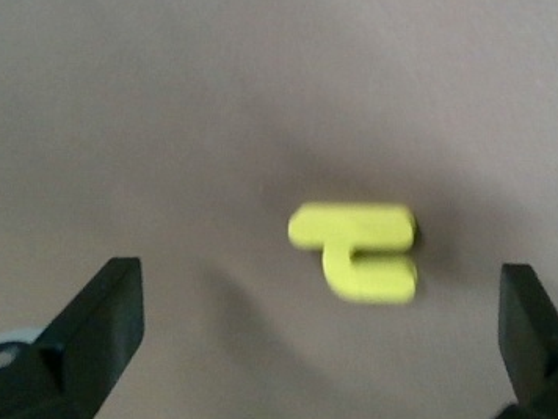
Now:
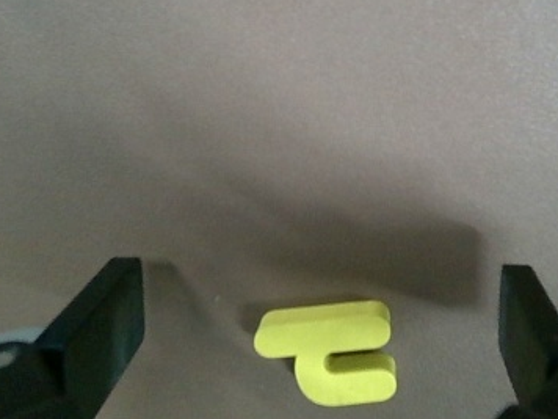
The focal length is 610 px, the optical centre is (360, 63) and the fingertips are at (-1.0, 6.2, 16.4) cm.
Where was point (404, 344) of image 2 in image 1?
[429, 258]
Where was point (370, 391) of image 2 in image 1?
[390, 293]
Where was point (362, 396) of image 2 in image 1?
[382, 296]
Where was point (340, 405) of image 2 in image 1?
[361, 303]
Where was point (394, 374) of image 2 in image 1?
[414, 280]
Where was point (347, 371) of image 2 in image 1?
[369, 269]
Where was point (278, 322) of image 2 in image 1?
[311, 212]
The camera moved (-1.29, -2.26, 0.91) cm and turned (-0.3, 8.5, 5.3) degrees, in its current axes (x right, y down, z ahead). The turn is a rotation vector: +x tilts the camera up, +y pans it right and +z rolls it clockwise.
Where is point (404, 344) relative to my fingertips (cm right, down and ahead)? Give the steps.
Match in image 1: (429, 258)
Lens distortion: small
With the camera's turn undone = (429, 258) rotated by (0.3, -8.5, -5.3) degrees = (356, 250)
Shift in y = 250 - 344 = -94 px
Pixels from centre = 250 - 63 = 187 px
Depth = (focal length * move down - pixels from centre * move ahead) / shift = (610 * (-2.26) - 187 * 0.91) / (-94) = (-1378.6 - 170.17) / (-94) = -1548.77 / (-94) = 16.5 cm
Right of the camera = (x - centre x) * depth / focal length = (404 - 360) * 16.5 / 610 = 1.2 cm
Down from the camera = (y - centre y) * depth / focal length = (344 - 63) * 16.5 / 610 = 7.6 cm
Offset = (right, down, depth) - fingertips = (1.2, 7.6, 16.5) - (-1.0, 6.2, 16.4) = (2.2, 1.4, 0.1) cm
Is that point where the fingertips would close? maybe
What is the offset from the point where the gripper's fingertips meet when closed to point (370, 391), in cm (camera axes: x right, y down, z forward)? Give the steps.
Match in image 1: (390, 293)
Lens distortion: small
With the camera's turn undone = (390, 293) rotated by (0.3, -8.5, -5.3) degrees = (320, 290)
Shift in y = 290 - 391 = -101 px
Pixels from centre = 290 - 63 = 227 px
Depth = (focal length * move down - pixels from centre * move ahead) / shift = (610 * (-2.26) - 227 * 0.91) / (-101) = (-1378.6 - 206.57) / (-101) = -1585.17 / (-101) = 15.7 cm
Right of the camera = (x - centre x) * depth / focal length = (370 - 360) * 15.7 / 610 = 0.3 cm
Down from the camera = (y - centre y) * depth / focal length = (391 - 63) * 15.7 / 610 = 8.4 cm
Offset = (right, down, depth) - fingertips = (0.3, 8.4, 15.7) - (-1.0, 6.2, 16.4) = (1.3, 2.2, -0.7) cm
Is that point where the fingertips would close? no
